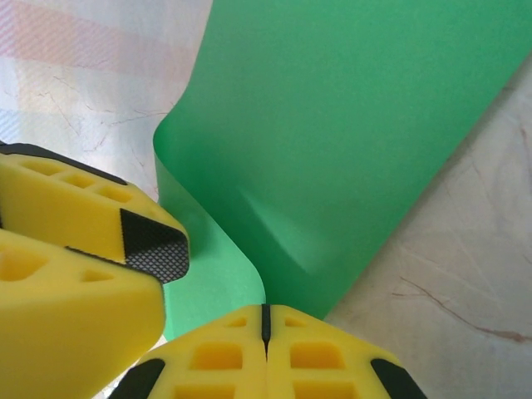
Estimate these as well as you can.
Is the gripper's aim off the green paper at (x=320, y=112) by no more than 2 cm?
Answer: no
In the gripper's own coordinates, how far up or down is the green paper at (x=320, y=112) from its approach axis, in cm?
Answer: up by 5.5 cm
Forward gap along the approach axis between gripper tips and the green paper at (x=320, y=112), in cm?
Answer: 2.4 cm
